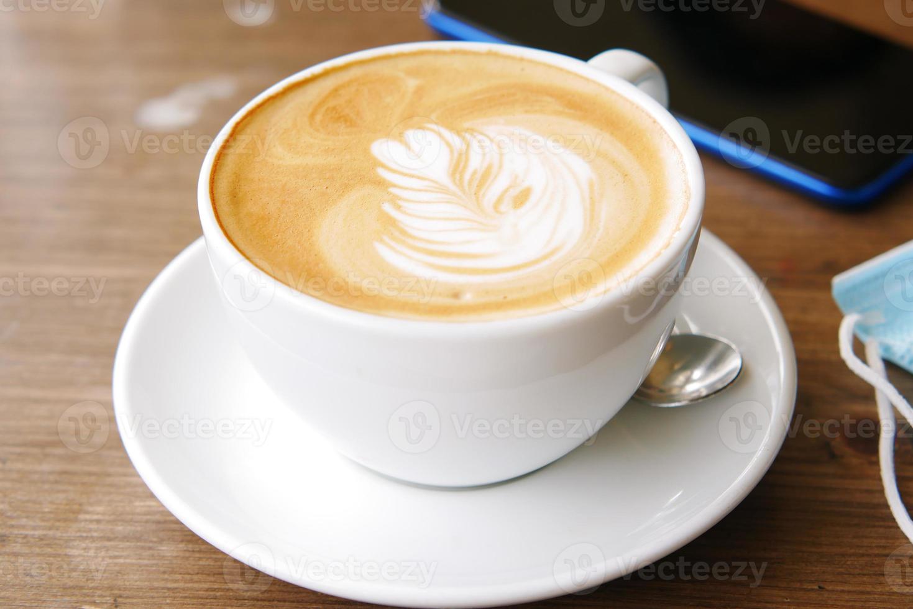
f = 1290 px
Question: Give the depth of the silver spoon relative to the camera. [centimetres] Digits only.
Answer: 29.3

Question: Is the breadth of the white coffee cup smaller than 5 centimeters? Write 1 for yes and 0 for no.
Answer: 0

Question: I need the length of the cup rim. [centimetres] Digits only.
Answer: 9.7

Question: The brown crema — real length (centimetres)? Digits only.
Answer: 9.9

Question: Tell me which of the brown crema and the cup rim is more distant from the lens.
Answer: brown crema

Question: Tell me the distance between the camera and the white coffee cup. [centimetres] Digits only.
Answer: 23.4

